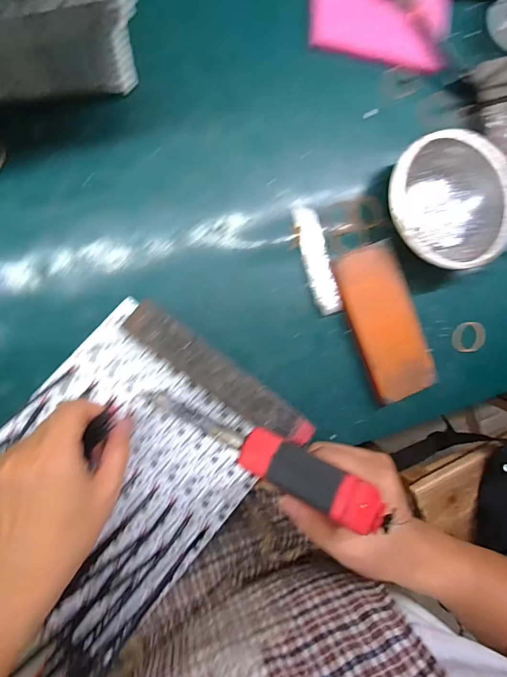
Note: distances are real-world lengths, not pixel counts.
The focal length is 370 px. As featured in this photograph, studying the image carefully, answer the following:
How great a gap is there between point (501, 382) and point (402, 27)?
0.385 m

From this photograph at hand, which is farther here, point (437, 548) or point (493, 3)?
point (493, 3)

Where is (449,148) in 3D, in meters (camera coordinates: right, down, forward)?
(0.191, -0.184, 0.361)

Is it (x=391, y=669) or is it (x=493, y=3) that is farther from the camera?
(x=493, y=3)

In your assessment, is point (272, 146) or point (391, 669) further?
point (272, 146)

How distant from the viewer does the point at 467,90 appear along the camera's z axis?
379 millimetres

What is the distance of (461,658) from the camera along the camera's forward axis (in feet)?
0.739

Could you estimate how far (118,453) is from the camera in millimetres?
285

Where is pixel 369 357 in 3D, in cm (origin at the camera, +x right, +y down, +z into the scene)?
(11.2, 1.8, 35.7)

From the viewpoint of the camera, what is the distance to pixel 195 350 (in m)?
0.317

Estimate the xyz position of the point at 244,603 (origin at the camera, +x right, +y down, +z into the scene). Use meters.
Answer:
(-0.007, 0.211, 0.295)

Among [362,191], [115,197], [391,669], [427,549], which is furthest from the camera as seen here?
[362,191]

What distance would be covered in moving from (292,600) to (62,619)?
19.1 cm

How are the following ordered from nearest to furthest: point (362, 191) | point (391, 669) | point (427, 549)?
point (391, 669) → point (427, 549) → point (362, 191)

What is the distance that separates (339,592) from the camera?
280 mm

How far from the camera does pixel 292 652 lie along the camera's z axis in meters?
0.243

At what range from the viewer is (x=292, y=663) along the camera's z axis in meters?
0.236

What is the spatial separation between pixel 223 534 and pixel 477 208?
41.6 centimetres

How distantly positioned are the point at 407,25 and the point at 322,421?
404mm

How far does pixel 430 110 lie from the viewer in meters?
0.384

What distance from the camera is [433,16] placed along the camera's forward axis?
0.373 metres

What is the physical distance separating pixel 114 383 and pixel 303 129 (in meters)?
0.300

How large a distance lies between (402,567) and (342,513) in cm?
10.2
